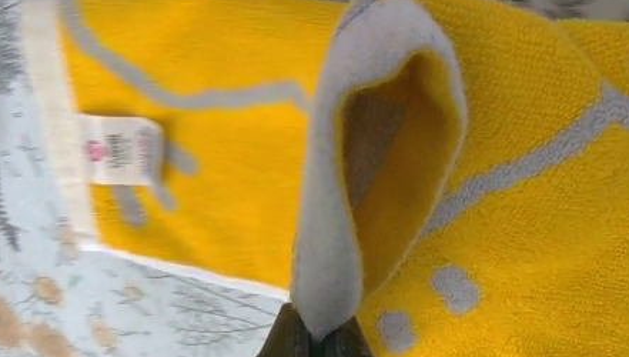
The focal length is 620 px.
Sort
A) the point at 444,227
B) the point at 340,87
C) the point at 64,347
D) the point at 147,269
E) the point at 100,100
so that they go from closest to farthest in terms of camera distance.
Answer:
the point at 340,87 < the point at 444,227 < the point at 100,100 < the point at 147,269 < the point at 64,347

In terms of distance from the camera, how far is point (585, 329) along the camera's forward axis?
170mm

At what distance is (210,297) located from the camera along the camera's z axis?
286mm

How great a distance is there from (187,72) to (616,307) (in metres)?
0.16

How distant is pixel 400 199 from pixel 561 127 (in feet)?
0.15

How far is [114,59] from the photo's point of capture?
237 millimetres

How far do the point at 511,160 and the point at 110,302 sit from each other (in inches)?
9.13

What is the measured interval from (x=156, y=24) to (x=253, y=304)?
126 millimetres

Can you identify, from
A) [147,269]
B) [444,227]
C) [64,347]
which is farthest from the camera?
[64,347]

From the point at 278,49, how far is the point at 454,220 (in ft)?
0.29

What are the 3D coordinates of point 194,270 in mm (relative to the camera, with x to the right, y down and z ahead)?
(-53, 41, 271)

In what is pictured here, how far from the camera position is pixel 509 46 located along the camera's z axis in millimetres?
139

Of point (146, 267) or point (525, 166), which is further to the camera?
point (146, 267)

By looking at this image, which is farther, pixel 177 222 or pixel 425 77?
pixel 177 222

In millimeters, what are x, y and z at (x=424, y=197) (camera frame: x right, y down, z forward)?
(24, 4, 135)

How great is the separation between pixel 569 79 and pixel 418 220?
0.05 m

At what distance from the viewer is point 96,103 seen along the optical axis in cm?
24.8

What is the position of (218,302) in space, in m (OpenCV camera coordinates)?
(-0.044, 0.058, 0.285)

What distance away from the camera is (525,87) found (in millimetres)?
143

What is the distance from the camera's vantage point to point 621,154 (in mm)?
152

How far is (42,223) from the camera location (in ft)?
1.02

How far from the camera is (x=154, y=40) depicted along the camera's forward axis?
230mm

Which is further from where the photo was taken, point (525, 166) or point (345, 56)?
point (525, 166)
